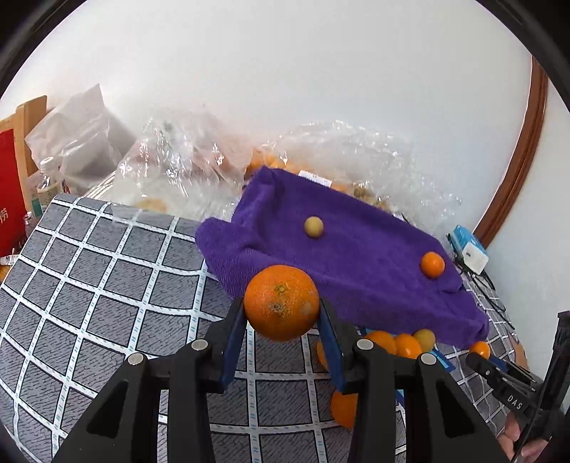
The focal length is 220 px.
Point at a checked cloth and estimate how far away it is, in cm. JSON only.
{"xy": [107, 270], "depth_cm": 13.9}
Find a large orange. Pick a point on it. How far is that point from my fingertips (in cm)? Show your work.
Where the fingertips would meet: pixel (281, 304), depth ≈ 13.1 cm
Large orange: pixel (281, 302), depth ≈ 9.9 cm
Ahead = object depth − fingertip depth = 9.9 − 13.1 = -3.2 cm
Right of the fingertips ≈ 0.0 cm
Down from the fingertips ≈ -0.9 cm
Distance = √(ahead² + right² + down²) = √((-3.2)² + 0.0² + (-0.9)²) = 3.3 cm
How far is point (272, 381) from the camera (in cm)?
12.8
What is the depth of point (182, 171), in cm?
23.9
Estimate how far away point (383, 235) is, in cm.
33.5
